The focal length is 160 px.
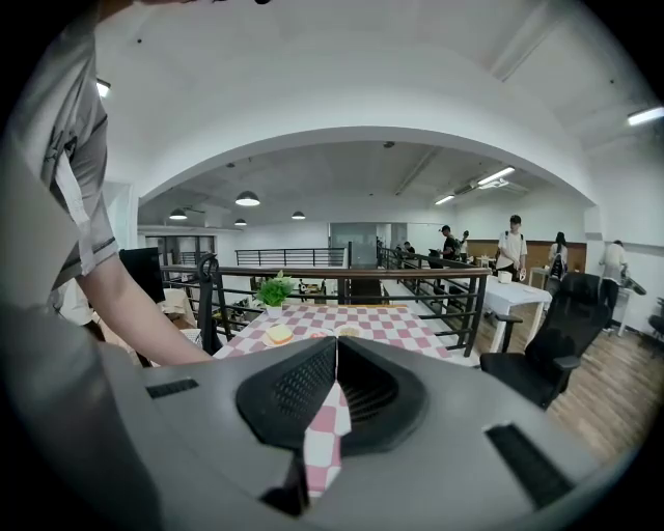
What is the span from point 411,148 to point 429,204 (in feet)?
9.629

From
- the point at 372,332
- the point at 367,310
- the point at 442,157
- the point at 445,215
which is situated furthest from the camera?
the point at 445,215

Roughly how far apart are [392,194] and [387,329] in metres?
5.739

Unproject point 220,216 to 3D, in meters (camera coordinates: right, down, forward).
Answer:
(-4.453, -1.713, 4.991)

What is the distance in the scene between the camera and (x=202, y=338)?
69.6 cm

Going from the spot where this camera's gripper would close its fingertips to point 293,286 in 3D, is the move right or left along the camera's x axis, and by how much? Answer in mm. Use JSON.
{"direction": "left", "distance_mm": 246}

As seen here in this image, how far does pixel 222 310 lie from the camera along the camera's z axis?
139.8cm

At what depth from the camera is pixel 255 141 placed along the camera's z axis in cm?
111.5

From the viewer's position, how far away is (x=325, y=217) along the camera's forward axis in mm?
5740

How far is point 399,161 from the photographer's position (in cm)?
352.2

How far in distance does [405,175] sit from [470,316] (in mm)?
4500

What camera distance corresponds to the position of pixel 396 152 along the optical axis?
3.164m

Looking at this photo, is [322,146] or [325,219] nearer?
[322,146]

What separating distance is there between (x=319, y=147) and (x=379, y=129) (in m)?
2.623

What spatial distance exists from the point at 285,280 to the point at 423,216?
595.5cm

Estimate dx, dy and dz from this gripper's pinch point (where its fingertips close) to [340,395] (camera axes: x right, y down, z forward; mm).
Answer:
(16, 365, 291)

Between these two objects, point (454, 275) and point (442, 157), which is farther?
point (442, 157)

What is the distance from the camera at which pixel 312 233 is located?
19.897 ft

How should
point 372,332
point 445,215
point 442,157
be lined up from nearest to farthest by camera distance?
point 372,332, point 442,157, point 445,215

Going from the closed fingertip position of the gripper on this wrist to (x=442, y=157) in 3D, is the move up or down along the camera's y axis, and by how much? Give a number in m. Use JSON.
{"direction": "up", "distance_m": 2.550}

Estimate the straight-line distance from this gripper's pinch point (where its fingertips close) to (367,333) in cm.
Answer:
73.7

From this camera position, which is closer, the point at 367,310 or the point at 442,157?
the point at 367,310

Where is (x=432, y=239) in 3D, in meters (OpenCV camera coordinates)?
(3.511, -0.833, 5.293)

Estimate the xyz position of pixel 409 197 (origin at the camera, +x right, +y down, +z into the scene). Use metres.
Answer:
(2.676, -2.398, 5.338)

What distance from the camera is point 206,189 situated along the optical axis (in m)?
4.122

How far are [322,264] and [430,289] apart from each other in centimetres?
431.7

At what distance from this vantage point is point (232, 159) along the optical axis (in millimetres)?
1301
